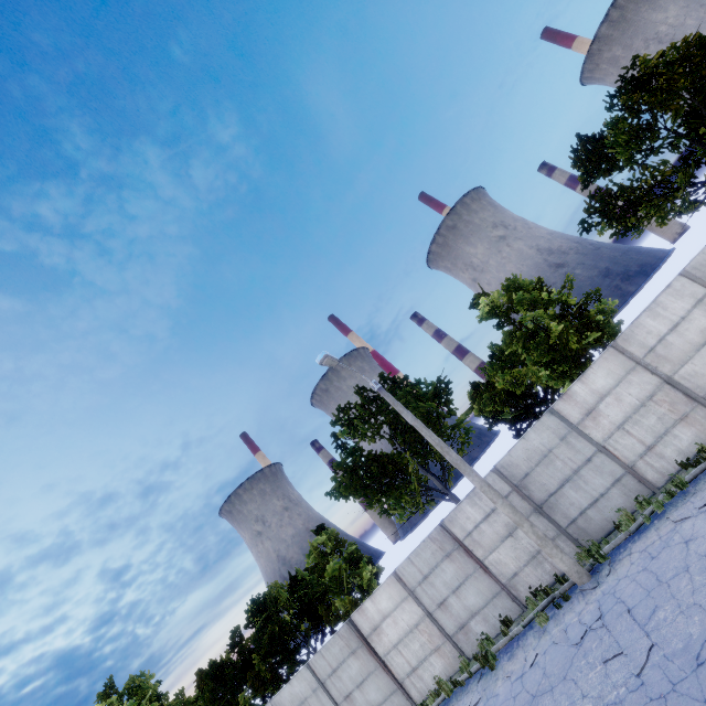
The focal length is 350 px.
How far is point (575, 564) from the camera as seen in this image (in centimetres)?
1044

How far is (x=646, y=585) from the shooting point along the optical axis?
831 centimetres

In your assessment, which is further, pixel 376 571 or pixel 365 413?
pixel 376 571

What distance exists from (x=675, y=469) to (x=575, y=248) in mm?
81756

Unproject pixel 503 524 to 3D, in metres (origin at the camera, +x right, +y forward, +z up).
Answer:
(5.34, 12.51, -6.08)

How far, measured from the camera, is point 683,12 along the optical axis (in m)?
74.4

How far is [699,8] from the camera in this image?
7294 centimetres

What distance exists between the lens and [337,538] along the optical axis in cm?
2169

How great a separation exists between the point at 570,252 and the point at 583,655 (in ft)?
283

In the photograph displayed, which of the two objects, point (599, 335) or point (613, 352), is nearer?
point (613, 352)

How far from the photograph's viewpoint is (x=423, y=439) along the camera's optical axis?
1875 centimetres

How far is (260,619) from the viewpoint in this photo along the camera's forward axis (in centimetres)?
2006

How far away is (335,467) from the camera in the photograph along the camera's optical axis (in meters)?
14.8

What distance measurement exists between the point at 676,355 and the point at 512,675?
10.6 meters

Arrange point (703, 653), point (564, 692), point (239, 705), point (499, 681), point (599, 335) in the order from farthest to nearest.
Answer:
point (239, 705) → point (599, 335) → point (499, 681) → point (564, 692) → point (703, 653)

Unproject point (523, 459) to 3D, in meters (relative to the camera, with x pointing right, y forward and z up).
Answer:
(6.02, 12.46, -3.76)

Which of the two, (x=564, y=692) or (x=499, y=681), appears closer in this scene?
(x=564, y=692)

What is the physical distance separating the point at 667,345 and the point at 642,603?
746 cm

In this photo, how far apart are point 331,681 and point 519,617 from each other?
27.2 ft

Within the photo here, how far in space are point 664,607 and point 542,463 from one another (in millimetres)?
5019

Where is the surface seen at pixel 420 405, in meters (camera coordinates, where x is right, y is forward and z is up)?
(2.98, 15.52, -2.30)

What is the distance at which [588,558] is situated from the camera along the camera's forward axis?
36.2 feet

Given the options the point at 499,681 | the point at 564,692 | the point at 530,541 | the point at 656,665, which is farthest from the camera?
the point at 530,541
